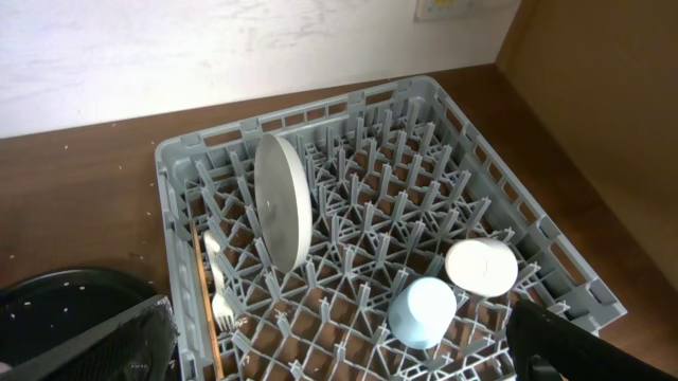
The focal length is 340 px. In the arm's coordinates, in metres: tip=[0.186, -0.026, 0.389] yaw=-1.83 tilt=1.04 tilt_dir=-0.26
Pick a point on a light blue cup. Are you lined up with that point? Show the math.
Light blue cup: at (422, 310)
Going straight down, the gripper lands: below the image
Error right in the image ≈ 0.098 m
Error up in the image ≈ 0.085 m
Image right, in the arm's axes = (cos(yaw), sin(yaw)) = (cos(-1.83), sin(-1.83)) = (-0.256, -0.967)
Image up, in the arm's axes = (-sin(yaw), cos(yaw)) = (0.967, -0.256)
Move = error right * image right + error up * image up = 0.098 * (-0.256, -0.967) + 0.085 * (0.967, -0.256) = (0.057, -0.117) m
Target = tip + move = (0.186, -0.026) + (0.057, -0.117) = (0.243, -0.143) m
Length of the move = sqrt(0.057^2 + (-0.117)^2) = 0.130 m
Lined up (within 0.02 m)? 0.130 >= 0.02, so no
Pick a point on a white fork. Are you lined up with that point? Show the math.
White fork: at (220, 296)
Going straight down, the gripper lands: below the image
Error right in the image ≈ -0.160 m
Error up in the image ≈ 0.121 m
Image right, in the arm's axes = (cos(yaw), sin(yaw)) = (cos(-1.83), sin(-1.83)) = (-0.256, -0.967)
Image up, in the arm's axes = (-sin(yaw), cos(yaw)) = (0.967, -0.256)
Move = error right * image right + error up * image up = -0.160 * (-0.256, -0.967) + 0.121 * (0.967, -0.256) = (0.158, 0.124) m
Target = tip + move = (0.186, -0.026) + (0.158, 0.124) = (0.344, 0.098) m
Length of the move = sqrt(0.158^2 + 0.124^2) = 0.201 m
Lined up (within 0.02 m)? 0.201 >= 0.02, so no
